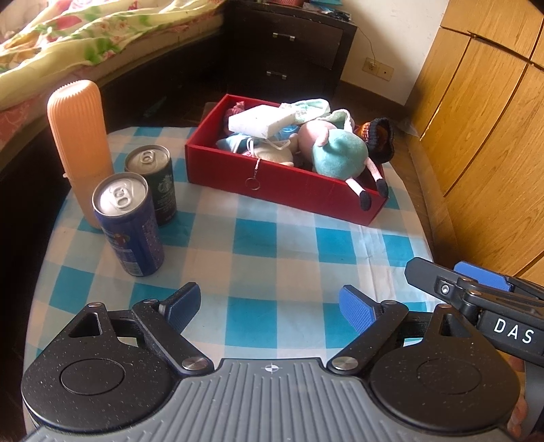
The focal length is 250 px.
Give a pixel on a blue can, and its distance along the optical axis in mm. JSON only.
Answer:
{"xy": [131, 226], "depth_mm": 192}

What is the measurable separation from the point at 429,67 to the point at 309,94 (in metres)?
0.695

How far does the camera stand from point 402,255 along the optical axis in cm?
35.2

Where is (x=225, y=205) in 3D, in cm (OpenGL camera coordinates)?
(-6.3, 3.5, -35.0)

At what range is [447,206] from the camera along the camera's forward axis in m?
0.700

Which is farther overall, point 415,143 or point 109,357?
point 415,143

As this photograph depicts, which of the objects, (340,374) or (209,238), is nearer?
(340,374)

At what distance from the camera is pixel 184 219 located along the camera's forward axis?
322 mm

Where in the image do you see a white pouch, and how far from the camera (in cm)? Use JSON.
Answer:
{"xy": [258, 121], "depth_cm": 30.2}

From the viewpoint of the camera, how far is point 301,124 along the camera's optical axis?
1.252 ft

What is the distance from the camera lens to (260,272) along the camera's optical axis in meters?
0.299

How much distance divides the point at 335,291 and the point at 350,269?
0.041 metres

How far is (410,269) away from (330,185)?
0.192 metres

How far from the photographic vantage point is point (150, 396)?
4.6cm

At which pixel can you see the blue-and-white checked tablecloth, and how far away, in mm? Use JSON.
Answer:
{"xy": [258, 245], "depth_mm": 322}

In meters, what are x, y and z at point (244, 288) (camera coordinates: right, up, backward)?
(-0.030, -0.066, -0.284)

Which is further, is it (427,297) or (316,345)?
(427,297)

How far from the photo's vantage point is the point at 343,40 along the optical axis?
773 mm

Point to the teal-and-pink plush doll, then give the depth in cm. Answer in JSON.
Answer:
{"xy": [340, 155], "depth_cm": 29.6}

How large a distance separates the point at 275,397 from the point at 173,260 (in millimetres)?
264

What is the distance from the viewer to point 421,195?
0.908 meters

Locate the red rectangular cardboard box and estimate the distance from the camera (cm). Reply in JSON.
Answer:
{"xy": [282, 184], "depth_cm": 33.6}

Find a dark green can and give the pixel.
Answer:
(155, 184)
